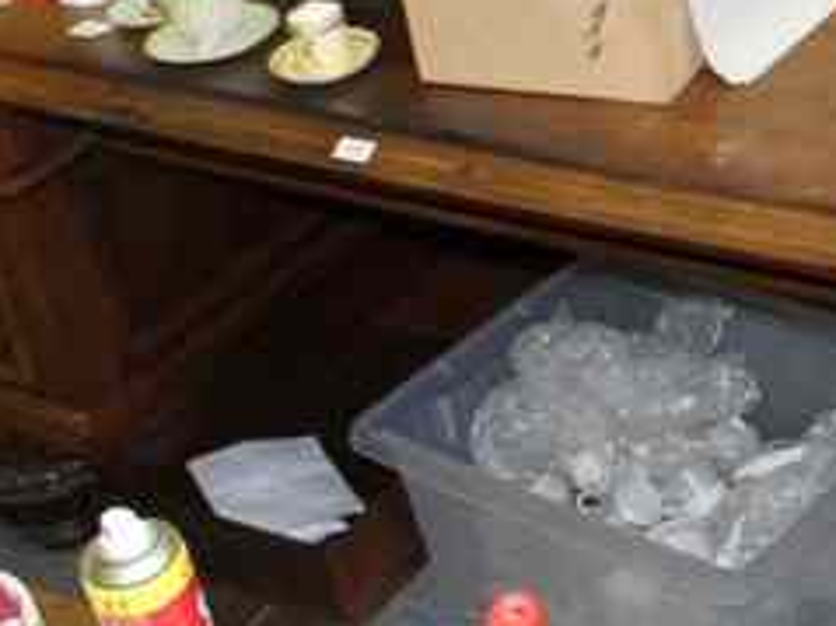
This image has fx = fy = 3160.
Prompt: Work out how far the clear plastic crate near [648, 582] is from the white tissue paper near [278, 487]. I need it in cm. Leave out the unit.
Response: 52

Prompt: What depth does the camera see the clear plastic crate near [648, 582] at? I need it in cm. Leave out the unit.
Response: 296

